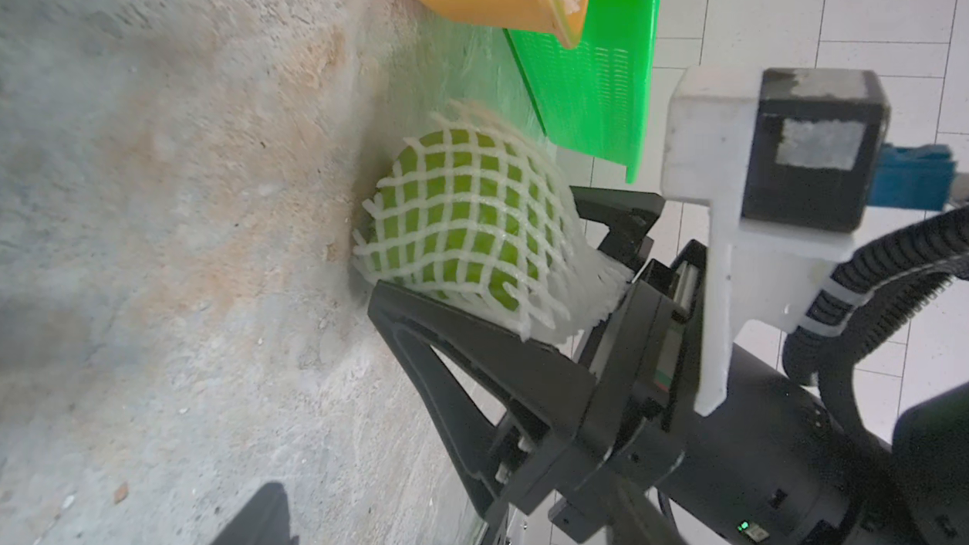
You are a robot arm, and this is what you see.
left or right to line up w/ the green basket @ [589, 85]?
right
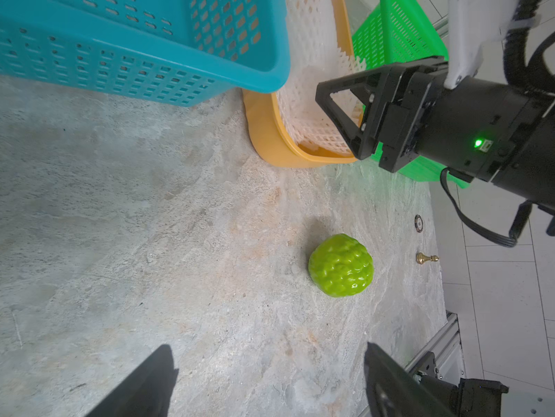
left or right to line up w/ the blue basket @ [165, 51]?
left
